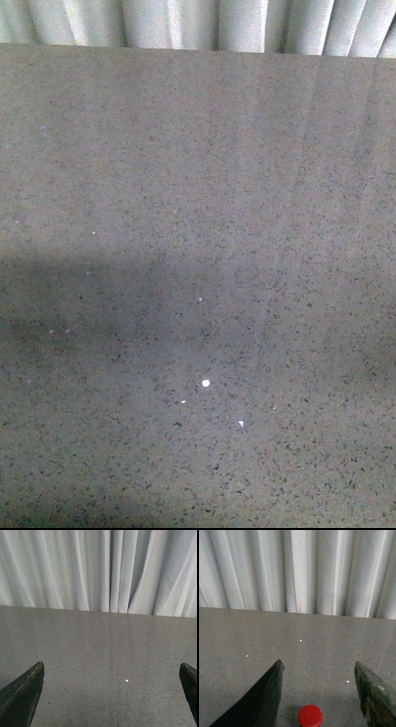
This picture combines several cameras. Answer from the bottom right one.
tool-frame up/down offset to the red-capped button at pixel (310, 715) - Down: 16 cm
